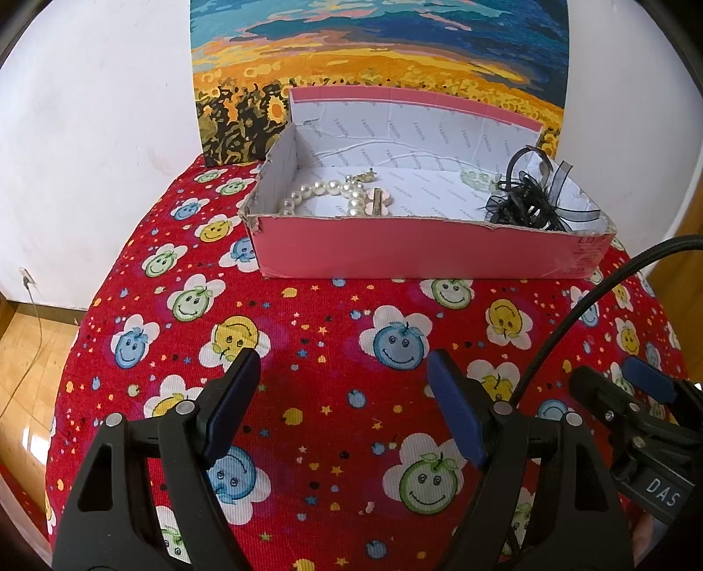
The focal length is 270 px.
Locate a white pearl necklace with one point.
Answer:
[323, 189]

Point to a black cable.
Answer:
(585,308)

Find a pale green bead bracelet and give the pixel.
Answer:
[479, 179]

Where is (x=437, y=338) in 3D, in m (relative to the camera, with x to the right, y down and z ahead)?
(0.051, 0.031, 0.139)

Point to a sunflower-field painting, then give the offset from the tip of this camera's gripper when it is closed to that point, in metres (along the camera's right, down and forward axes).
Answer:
(378, 66), offset (0.039, -0.271, 0.098)

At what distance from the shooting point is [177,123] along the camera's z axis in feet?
0.975

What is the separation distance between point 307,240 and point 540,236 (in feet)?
0.451

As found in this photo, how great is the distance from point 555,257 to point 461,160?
16.9 centimetres

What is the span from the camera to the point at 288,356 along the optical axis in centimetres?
13.3

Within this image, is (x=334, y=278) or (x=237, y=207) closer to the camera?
(x=334, y=278)

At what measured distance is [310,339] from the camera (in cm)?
14.0

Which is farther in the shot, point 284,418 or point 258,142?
point 258,142

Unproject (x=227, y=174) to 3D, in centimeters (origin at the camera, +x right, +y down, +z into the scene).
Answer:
(-13.5, -12.4, 27.8)

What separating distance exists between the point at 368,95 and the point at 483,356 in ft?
0.779

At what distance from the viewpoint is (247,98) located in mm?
247

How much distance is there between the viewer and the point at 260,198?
0.158m

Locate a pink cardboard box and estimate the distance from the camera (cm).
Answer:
(422, 251), 14.6 cm

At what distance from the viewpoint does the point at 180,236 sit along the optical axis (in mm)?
199

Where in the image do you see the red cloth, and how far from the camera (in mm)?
(334, 352), 136 mm

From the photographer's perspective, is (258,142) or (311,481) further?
(258,142)

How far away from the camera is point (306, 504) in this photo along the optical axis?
3.31 inches

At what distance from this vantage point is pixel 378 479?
0.092 meters

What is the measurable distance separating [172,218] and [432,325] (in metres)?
0.241
